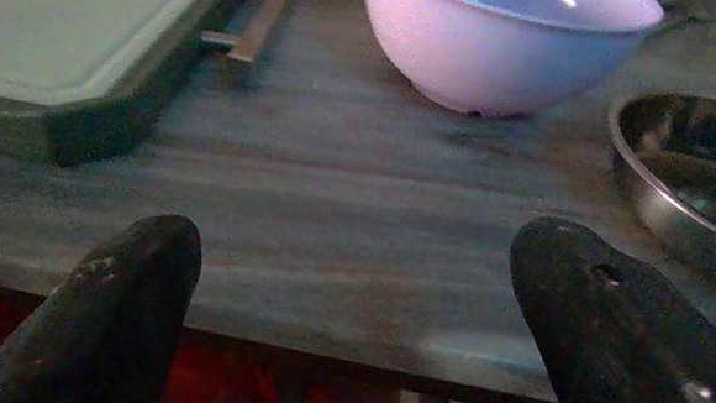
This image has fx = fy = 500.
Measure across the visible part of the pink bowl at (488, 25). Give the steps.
Physical span: about 11.4 cm
Endpoints: (366, 1), (631, 54)
Span in pixels = sqrt((631 - 366)^2 + (54 - 1)^2) = 270 px
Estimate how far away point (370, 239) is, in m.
0.19
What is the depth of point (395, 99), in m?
0.26
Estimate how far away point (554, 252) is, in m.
0.09
